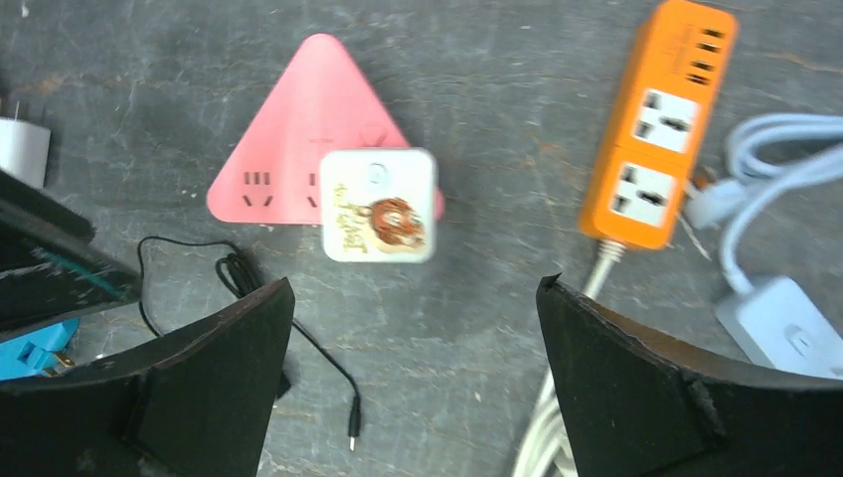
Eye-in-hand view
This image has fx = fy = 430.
If the orange power strip near [674, 74] were moved slightly leftward in the frame, would it get farther from the white charger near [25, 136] in the image?
=> No.
If a push sent the white charger sliding toward the orange power strip near [674, 74], which direction would it head from the camera's viewpoint, left or right?
=> Right.
In the camera image, which side of the pink triangular power strip near [323, 114], left or right, is the one nearer the gripper?
=> Right.
